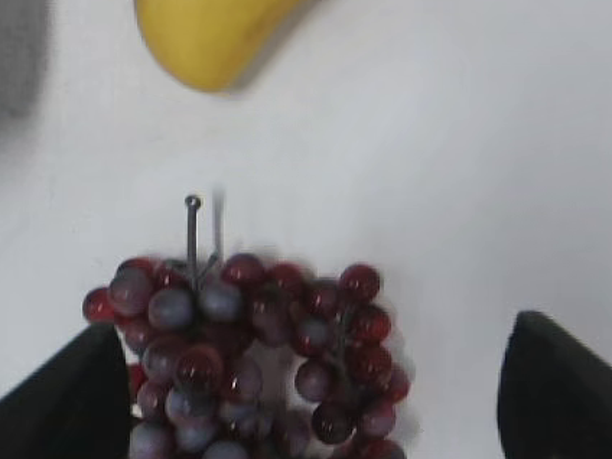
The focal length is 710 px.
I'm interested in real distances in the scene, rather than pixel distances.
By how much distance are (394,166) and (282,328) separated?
85mm

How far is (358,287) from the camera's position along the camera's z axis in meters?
0.30

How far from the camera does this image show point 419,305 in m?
0.31

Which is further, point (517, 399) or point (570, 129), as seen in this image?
point (570, 129)

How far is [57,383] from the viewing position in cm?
9.5

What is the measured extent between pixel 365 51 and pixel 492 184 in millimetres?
79

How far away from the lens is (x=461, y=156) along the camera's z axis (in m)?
0.30

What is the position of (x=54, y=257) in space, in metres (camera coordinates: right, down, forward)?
(-0.109, 0.012, 0.310)

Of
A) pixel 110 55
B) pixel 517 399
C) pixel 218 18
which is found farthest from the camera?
pixel 110 55

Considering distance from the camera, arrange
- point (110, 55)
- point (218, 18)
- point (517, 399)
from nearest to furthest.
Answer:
point (517, 399) < point (218, 18) < point (110, 55)

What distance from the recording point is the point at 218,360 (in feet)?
0.81

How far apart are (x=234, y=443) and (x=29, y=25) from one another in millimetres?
186

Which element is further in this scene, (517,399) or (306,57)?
(306,57)

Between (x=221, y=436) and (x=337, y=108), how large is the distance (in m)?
0.14

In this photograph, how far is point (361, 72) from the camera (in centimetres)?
29.7

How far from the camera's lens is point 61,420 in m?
0.09

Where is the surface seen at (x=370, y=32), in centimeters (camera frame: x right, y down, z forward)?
(2.7, -8.2, 29.4)

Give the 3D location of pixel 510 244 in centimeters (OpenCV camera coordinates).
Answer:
(9.0, 0.7, 30.9)

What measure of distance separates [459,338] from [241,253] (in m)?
0.10

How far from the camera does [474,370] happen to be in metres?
0.32

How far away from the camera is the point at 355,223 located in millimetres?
307

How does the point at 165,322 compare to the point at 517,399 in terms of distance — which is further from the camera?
the point at 165,322

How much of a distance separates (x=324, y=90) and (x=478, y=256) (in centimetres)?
9.9
